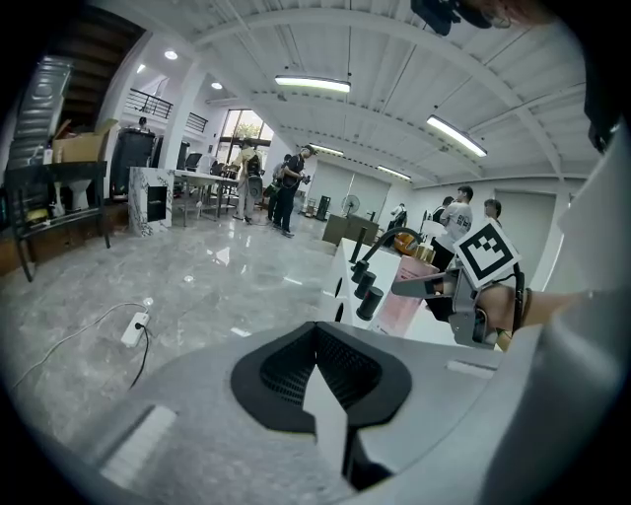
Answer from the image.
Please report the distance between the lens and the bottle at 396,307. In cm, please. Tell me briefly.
Relative to the camera, the bottle at 396,307 sits at a depth of 22.7cm.

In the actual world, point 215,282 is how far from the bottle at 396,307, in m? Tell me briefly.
Point 215,282 and the bottle at 396,307 are 1.317m apart.

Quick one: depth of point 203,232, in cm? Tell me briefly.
Relative to the camera, point 203,232 sits at a depth of 186.0cm.

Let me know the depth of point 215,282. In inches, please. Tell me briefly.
Seen from the camera, point 215,282 lies at a depth of 43.3in.

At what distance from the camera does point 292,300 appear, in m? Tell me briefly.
The distance between the lens and point 292,300 is 1.223m.

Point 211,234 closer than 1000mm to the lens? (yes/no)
no

